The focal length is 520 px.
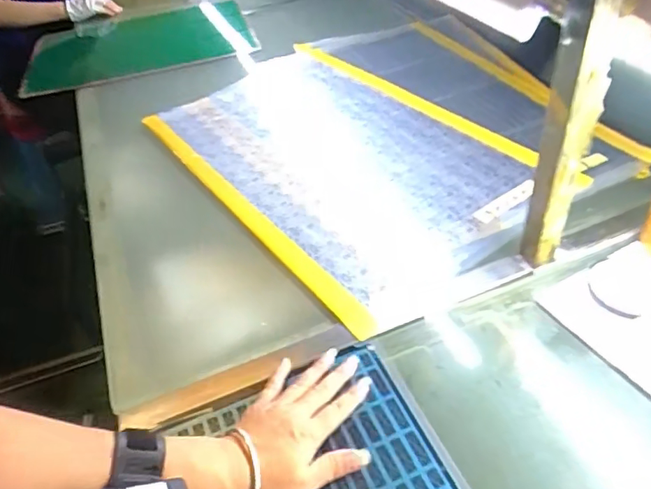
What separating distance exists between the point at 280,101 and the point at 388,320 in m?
0.525

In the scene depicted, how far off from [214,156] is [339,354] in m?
0.452

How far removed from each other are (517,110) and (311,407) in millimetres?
630

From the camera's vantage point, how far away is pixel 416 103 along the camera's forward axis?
2.985 ft

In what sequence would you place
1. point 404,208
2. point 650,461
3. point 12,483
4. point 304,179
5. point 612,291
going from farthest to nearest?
point 304,179, point 404,208, point 612,291, point 650,461, point 12,483

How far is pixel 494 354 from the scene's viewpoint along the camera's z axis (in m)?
0.546

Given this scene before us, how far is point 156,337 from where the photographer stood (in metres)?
0.655

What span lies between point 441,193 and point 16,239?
4.583ft

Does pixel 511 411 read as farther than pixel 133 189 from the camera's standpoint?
No

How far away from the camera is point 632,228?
644 millimetres

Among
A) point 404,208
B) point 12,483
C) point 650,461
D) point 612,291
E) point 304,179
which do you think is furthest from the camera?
point 304,179

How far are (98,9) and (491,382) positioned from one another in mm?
1307

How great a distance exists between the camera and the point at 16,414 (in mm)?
356

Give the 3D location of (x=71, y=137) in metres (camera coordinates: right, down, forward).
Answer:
(-0.832, -0.351, 1.718)

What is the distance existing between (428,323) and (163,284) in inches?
14.14

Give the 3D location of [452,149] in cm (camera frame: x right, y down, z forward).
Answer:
(19.5, -14.7, 80.7)

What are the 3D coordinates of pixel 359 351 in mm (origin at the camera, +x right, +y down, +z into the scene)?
(36, 112, 550)

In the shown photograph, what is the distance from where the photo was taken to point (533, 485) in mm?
448

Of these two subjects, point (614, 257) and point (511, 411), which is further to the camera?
point (614, 257)

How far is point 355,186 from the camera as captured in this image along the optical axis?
0.750m

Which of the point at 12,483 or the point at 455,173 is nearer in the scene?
the point at 12,483

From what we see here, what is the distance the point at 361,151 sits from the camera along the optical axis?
2.659 ft

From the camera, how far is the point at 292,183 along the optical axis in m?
0.777
